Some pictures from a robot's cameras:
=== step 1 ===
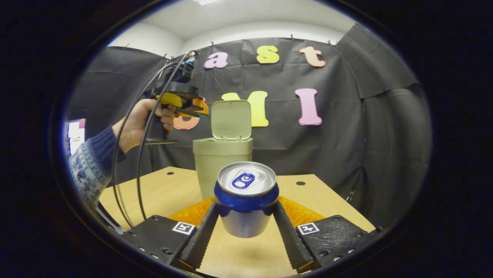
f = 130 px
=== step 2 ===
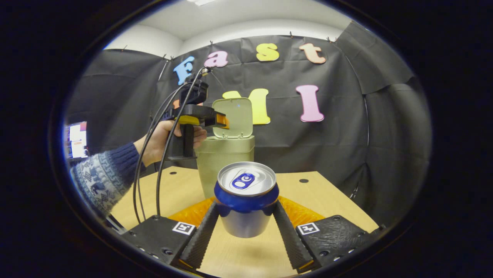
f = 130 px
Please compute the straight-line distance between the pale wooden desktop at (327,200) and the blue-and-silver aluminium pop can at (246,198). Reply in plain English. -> Straight-line distance, the pale wooden desktop at (327,200) to the blue-and-silver aluminium pop can at (246,198): 0.49 m.
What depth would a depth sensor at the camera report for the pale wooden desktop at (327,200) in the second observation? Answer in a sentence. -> The range from the camera to the pale wooden desktop at (327,200) in the second observation is 0.38 m.
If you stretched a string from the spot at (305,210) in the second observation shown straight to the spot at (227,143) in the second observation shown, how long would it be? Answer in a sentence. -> Between the spot at (305,210) in the second observation shown and the spot at (227,143) in the second observation shown, the distance is 0.31 m.
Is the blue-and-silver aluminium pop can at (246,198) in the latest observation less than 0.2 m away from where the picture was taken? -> yes
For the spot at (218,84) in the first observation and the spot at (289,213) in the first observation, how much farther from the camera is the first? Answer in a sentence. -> The camera's distance to the spot at (218,84) in the first observation is greater than its distance to the spot at (289,213) in the first observation by 0.78 m.
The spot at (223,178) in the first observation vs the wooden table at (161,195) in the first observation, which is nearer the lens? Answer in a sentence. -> Looking at the spot at (223,178) in the first observation and the wooden table at (161,195) in the first observation, what sits nearer the lens is the spot at (223,178) in the first observation.
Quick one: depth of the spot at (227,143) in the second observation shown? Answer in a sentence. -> The range from the camera to the spot at (227,143) in the second observation shown is 0.37 m.
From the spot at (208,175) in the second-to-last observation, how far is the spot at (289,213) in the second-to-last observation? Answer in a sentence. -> The actual distance between the spot at (208,175) in the second-to-last observation and the spot at (289,213) in the second-to-last observation is close to 0.36 m.
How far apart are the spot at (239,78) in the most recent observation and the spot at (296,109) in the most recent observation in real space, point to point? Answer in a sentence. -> The spot at (239,78) in the most recent observation and the spot at (296,109) in the most recent observation are 0.52 m apart.
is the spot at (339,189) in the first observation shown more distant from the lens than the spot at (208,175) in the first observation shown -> yes
